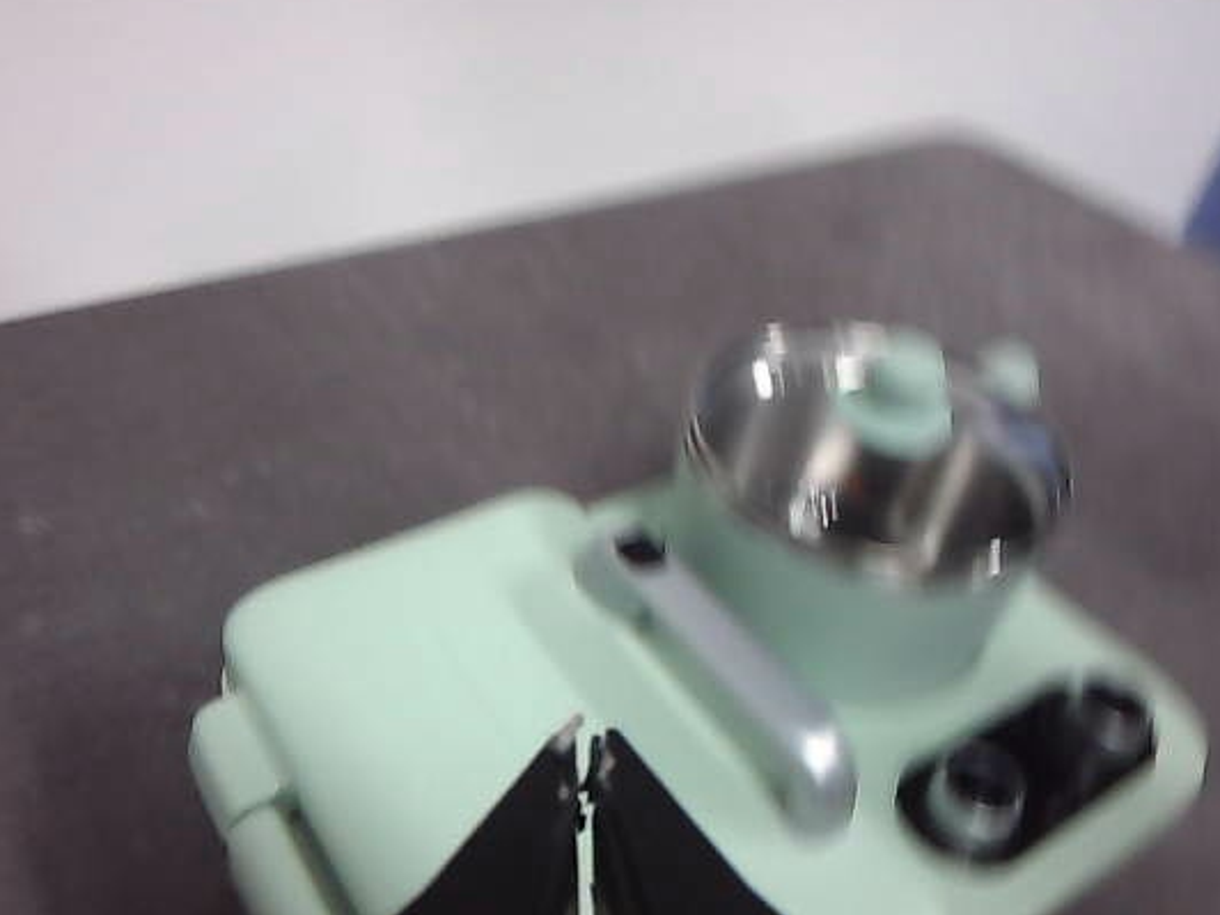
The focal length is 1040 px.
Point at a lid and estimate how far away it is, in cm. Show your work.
Position in the image: (881, 429)
Endpoints: (689, 425), (1066, 477)
Apparent size = sqrt((1066 - 689)^2 + (477 - 425)^2) = 381 px
Real size: about 15.7 cm
Depth = focal length * real size / apparent size = 1040 * 15.7 / 381 = 42.9 cm
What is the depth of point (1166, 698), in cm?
46.6
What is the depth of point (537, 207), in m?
0.858
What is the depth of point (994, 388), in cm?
45.8
